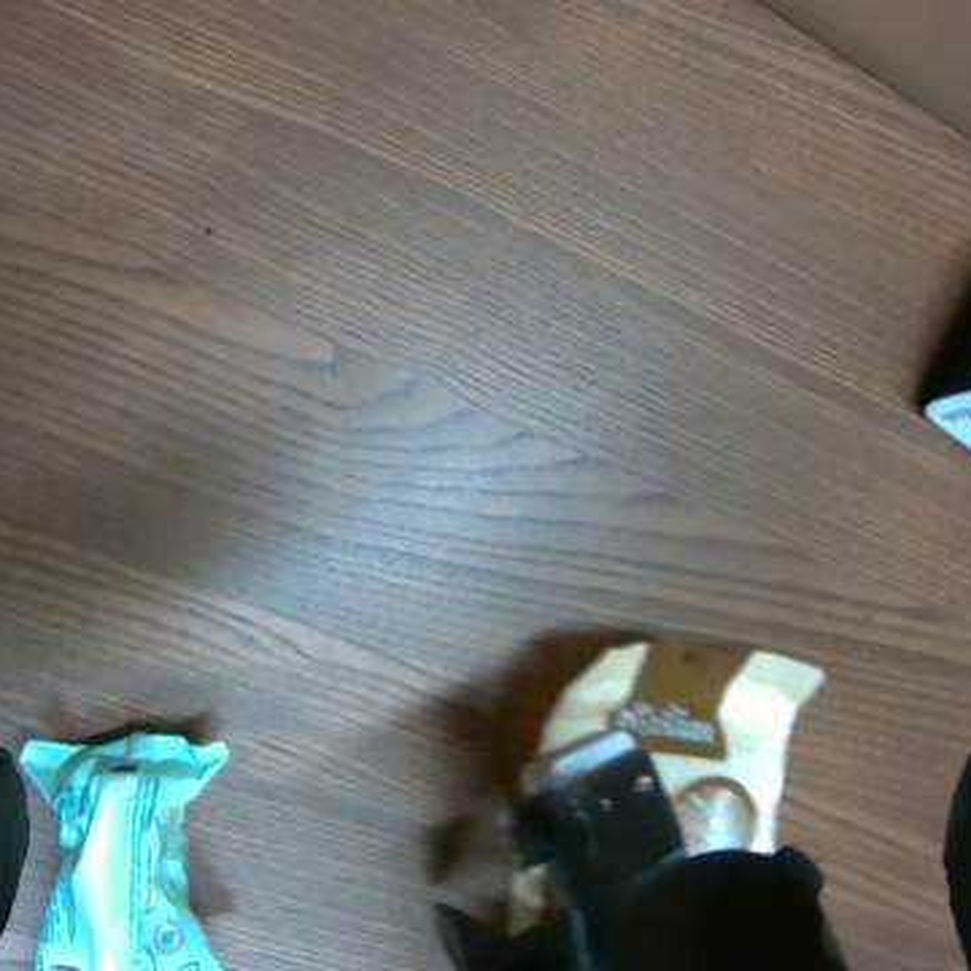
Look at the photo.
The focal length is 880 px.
Give the depth of the teal packet at pixel (x=120, y=786) relative to the camera. [centimeters] Answer in JSON.
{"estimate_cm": 34.0}
In this wrist-cam shot, is the teal packet at pixel (x=120, y=786) on the left or the right side of the fingers? Answer in JSON.
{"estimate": "left"}
